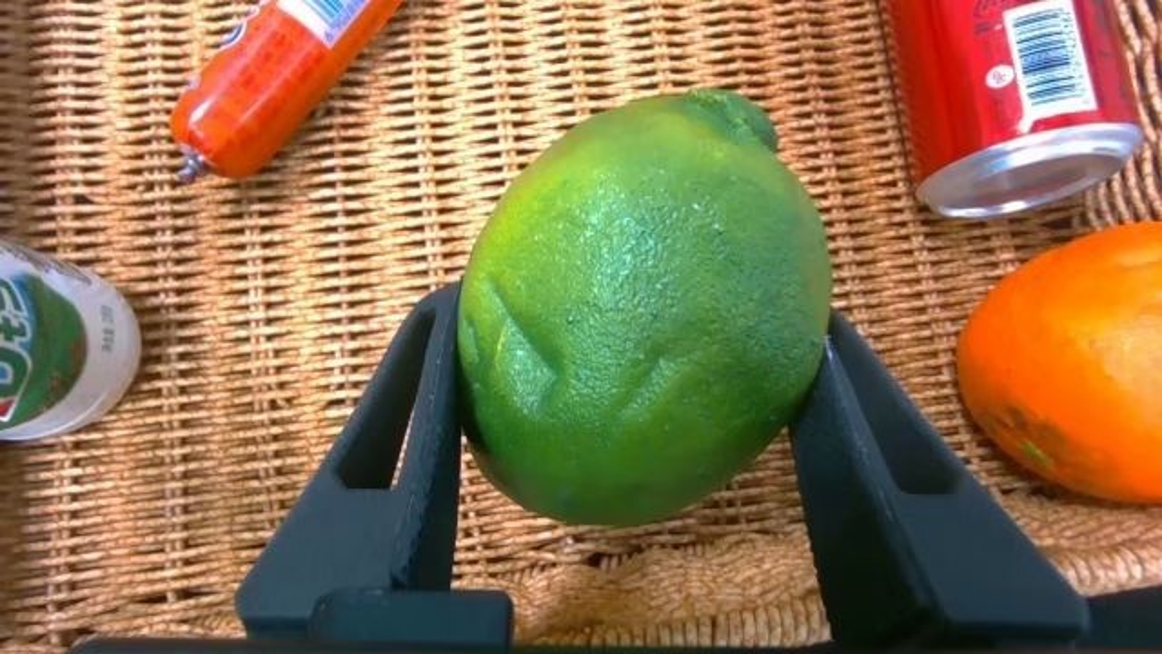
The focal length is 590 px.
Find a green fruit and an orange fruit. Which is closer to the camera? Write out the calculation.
Green fruit: at (647, 291), depth ≈ 8.8 cm
Orange fruit: at (1059, 351), depth ≈ 15.1 cm
Comparison: 8.8 < 15.1
Closer to the camera: green fruit
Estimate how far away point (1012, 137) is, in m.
0.164
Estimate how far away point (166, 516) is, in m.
0.178
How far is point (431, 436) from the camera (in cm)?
9.5
